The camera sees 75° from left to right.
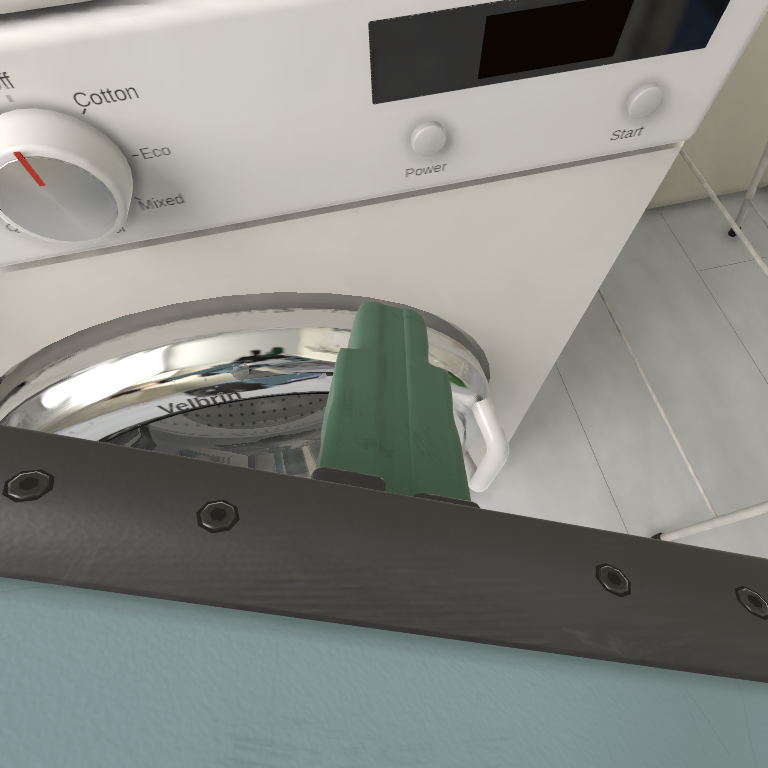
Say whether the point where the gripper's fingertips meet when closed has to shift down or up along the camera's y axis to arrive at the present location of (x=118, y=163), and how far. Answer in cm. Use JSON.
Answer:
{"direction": "up", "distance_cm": 7.2}

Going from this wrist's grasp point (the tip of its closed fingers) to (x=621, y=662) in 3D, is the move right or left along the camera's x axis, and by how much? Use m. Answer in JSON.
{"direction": "right", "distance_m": 0.026}

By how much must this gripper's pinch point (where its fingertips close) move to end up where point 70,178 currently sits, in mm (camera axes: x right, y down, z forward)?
(-118, -62, 35)

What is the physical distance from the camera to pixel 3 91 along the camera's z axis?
0.175 m

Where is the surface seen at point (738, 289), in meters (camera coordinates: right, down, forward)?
(0.780, -0.208, 1.099)

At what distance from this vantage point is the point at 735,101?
0.976 meters

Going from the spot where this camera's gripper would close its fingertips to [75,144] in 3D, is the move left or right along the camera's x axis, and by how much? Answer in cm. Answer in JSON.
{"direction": "left", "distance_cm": 11.3}

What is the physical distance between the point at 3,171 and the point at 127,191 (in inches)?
1.59

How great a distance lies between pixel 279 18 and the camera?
174 millimetres

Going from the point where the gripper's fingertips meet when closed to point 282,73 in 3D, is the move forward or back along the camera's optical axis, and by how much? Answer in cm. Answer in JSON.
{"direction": "forward", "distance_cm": 3.8}

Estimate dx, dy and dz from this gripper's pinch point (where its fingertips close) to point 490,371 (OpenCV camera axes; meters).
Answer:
(0.103, 0.003, 0.331)

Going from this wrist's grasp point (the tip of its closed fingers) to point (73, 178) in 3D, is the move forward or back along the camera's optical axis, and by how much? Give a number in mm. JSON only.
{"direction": "forward", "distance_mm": 35}

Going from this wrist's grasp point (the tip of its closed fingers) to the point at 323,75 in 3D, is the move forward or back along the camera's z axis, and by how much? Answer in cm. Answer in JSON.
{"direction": "forward", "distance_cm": 4.2}

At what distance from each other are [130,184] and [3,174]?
4.3 centimetres

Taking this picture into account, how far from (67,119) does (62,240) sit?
1.93 inches

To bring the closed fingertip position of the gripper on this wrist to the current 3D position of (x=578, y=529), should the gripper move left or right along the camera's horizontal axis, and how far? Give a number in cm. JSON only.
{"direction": "right", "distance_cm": 2.7}

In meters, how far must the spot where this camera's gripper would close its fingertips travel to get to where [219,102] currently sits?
0.122

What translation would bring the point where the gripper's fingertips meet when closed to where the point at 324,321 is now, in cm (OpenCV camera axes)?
(-3.8, -2.5, 16.5)

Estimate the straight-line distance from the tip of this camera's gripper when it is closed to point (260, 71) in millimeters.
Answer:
118

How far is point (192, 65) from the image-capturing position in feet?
0.594
